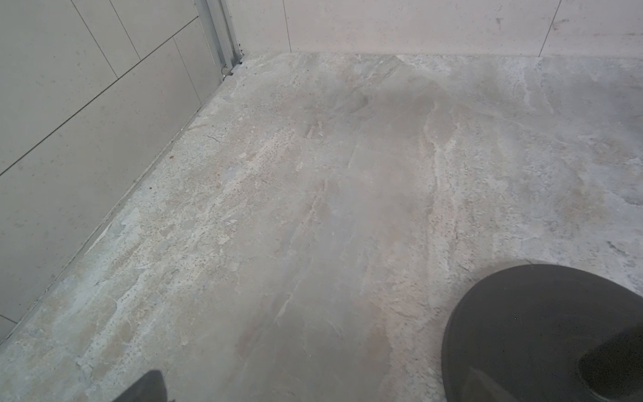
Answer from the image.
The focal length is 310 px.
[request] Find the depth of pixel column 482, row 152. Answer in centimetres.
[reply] approx. 24.2 centimetres
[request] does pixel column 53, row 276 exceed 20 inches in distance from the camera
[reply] no
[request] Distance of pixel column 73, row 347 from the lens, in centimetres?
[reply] approx. 17.7 centimetres
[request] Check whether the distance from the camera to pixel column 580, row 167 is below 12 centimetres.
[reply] no
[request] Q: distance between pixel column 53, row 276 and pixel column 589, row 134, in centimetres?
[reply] approx. 44.3 centimetres
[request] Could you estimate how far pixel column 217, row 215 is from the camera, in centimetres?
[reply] approx. 23.0 centimetres
